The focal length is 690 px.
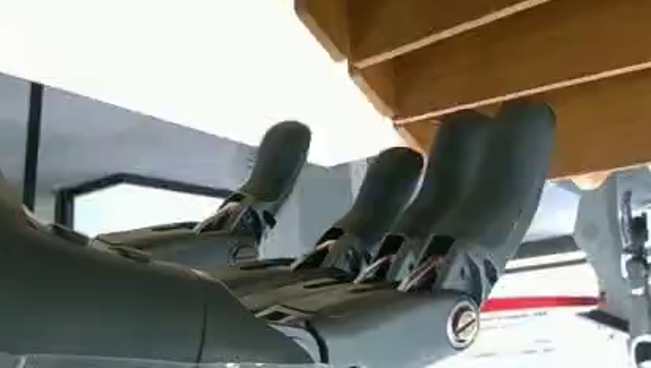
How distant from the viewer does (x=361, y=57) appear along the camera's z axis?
18.0 cm

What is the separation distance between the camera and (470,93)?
18.8 cm

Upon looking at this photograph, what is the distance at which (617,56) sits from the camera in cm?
16.7

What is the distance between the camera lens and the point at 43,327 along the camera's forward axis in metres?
0.08

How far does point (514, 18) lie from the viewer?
18.4cm

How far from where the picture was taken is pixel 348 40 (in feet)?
0.60

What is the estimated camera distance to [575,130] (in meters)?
0.20

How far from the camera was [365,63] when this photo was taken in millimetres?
181
